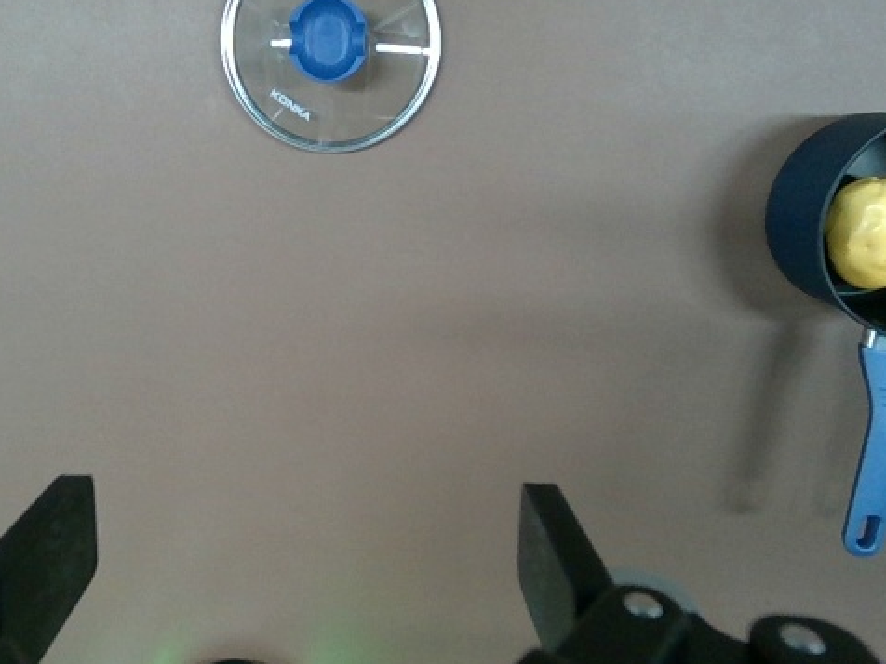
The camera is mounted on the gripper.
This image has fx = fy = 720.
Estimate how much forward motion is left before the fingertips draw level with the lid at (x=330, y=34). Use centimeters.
I'd say 37.1 cm.
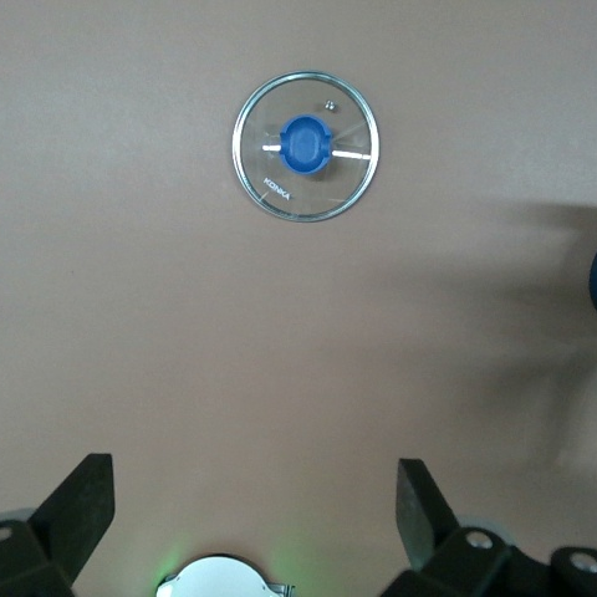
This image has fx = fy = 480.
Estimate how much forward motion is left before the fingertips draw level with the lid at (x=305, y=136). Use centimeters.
I'd say 37.5 cm.
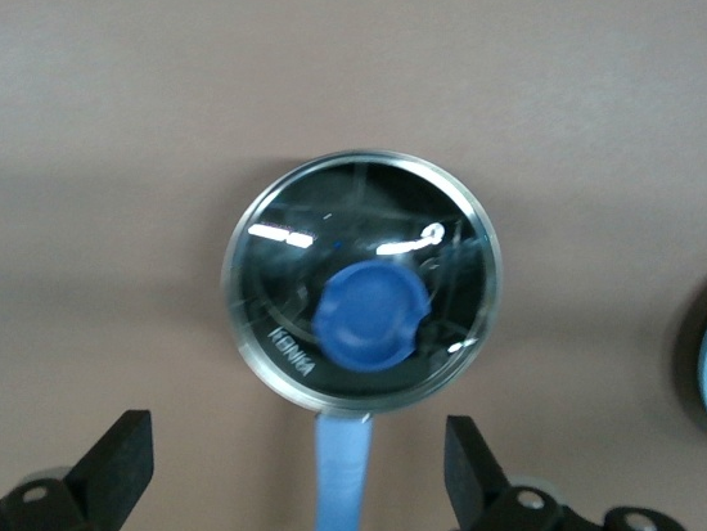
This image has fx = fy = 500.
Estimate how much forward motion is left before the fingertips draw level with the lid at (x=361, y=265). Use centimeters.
I'd say 9.9 cm.
